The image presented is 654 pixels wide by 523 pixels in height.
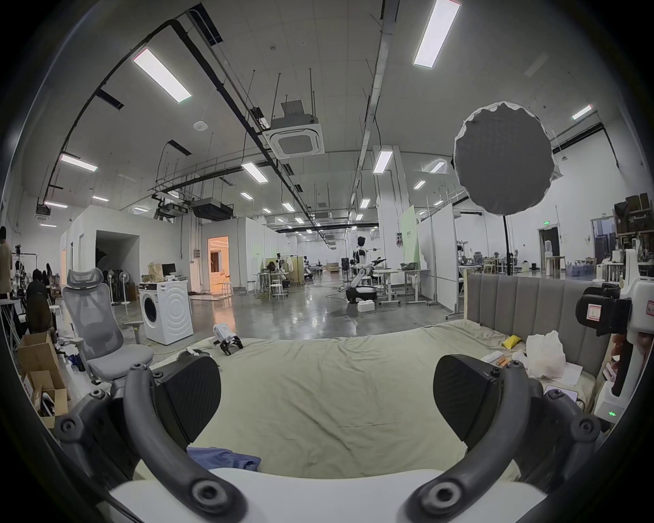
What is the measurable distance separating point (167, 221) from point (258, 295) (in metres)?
4.986

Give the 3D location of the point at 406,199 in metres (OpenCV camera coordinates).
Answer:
(2.761, -2.201, 6.176)

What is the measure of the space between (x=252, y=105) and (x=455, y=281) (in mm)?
5986

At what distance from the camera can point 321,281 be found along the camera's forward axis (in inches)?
297.02

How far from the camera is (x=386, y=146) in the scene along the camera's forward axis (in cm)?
611.0

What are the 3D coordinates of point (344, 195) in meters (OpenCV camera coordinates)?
(0.758, -2.985, 8.300)

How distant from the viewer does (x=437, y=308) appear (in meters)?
3.178

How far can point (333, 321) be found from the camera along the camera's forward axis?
3.200 m

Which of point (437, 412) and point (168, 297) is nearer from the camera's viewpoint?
point (437, 412)

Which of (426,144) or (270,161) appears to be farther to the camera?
(426,144)

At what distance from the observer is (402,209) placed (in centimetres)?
617.7

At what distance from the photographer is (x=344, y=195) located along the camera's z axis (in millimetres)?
8304

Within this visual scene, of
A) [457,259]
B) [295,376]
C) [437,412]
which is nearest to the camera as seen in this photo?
[437,412]

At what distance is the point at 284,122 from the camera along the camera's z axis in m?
2.770

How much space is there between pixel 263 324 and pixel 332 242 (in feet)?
17.034

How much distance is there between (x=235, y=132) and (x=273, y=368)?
6.481 meters

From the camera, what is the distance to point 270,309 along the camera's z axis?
431.1 centimetres

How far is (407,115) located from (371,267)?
4.628 meters

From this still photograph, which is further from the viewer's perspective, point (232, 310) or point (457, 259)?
point (232, 310)

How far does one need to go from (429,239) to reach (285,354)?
3705mm

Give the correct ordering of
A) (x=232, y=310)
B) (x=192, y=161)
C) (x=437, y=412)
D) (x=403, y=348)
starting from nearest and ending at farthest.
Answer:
(x=437, y=412)
(x=403, y=348)
(x=232, y=310)
(x=192, y=161)

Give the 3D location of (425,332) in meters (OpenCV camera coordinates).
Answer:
(0.650, 0.470, 1.117)

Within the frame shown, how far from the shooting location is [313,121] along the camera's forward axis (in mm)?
2766
